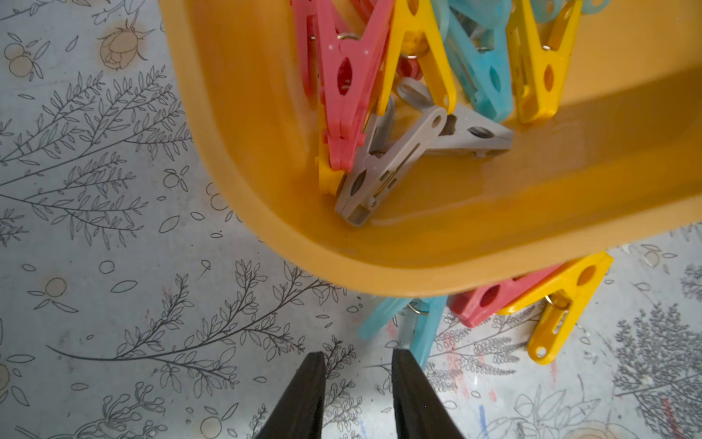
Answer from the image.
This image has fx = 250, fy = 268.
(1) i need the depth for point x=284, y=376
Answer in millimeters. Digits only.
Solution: 109
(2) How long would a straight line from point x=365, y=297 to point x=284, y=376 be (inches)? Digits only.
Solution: 1.9
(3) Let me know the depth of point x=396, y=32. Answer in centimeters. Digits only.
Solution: 9.5
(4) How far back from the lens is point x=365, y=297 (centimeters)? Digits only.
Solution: 11.2
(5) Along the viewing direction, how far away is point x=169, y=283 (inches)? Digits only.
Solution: 4.4
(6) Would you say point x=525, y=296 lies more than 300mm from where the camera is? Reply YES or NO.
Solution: NO
